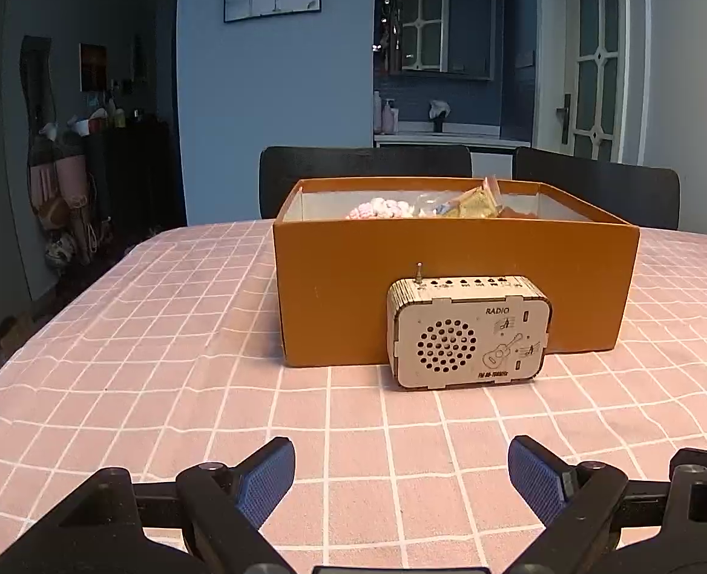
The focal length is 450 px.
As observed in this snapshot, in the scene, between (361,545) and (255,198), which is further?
(255,198)

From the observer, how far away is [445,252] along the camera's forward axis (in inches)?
12.52

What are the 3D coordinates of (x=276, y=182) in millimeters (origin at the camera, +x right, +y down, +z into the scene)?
(-148, -200, 844)

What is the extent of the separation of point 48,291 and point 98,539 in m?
2.968

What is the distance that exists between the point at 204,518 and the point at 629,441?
279 millimetres

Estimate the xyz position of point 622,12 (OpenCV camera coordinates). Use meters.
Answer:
(0.841, -0.949, 1.097)

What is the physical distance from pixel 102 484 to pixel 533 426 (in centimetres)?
26.3

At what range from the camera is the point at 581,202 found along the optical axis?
0.416 m

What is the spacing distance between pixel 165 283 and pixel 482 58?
2479 mm

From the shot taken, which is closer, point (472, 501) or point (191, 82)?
point (472, 501)

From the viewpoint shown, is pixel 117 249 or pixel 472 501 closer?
pixel 472 501

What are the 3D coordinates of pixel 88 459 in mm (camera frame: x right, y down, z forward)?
(-182, 109, 251)

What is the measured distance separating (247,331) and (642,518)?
0.372 m

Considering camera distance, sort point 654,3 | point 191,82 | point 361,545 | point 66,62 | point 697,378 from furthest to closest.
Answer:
point 66,62
point 191,82
point 654,3
point 697,378
point 361,545

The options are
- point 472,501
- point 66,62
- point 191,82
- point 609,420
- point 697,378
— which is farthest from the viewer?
point 66,62

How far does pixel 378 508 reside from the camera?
0.718 feet

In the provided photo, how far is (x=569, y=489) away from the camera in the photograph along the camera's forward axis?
0.292 feet

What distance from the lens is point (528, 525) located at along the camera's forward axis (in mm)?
199

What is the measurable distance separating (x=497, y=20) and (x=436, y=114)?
2.361 ft

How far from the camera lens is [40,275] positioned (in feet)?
7.620

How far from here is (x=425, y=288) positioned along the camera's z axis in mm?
309

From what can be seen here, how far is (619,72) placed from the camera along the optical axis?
47.26 inches

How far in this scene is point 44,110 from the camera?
227.9 cm
